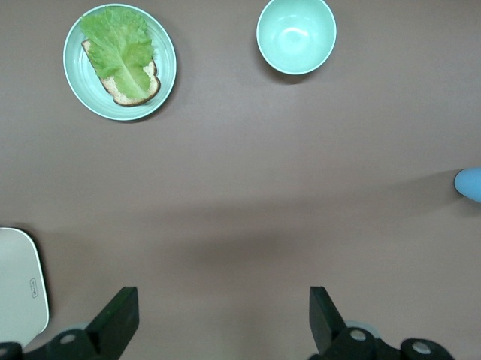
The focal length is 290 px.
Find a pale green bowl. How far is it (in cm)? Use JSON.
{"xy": [296, 30], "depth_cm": 52.7}
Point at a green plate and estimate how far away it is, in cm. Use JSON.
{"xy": [86, 85], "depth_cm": 53.5}
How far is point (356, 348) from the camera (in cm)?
9.7
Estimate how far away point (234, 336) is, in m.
0.633
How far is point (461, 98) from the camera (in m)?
0.563
